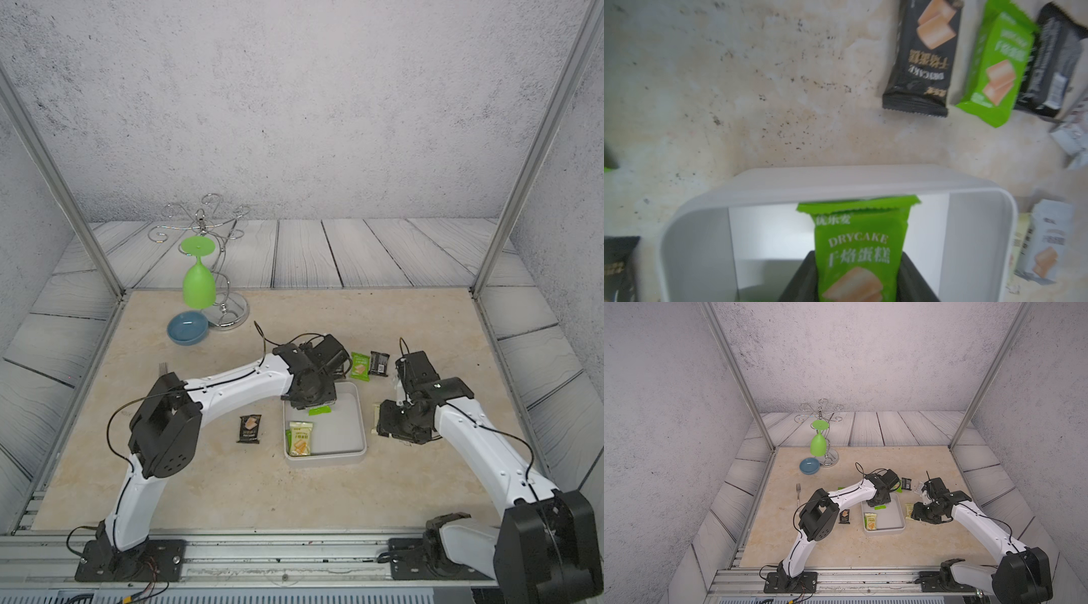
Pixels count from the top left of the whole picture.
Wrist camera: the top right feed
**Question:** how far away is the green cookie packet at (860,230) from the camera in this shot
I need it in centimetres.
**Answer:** around 6.6 centimetres

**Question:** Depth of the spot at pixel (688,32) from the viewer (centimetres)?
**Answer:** around 10.0 centimetres

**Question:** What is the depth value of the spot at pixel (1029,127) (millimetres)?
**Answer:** around 159 millimetres

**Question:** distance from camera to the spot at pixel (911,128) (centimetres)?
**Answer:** around 13.7 centimetres

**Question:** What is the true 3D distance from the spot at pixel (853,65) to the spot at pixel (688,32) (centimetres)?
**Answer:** around 10.1 centimetres

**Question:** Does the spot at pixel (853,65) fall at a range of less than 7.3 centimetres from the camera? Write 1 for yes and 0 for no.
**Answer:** 0

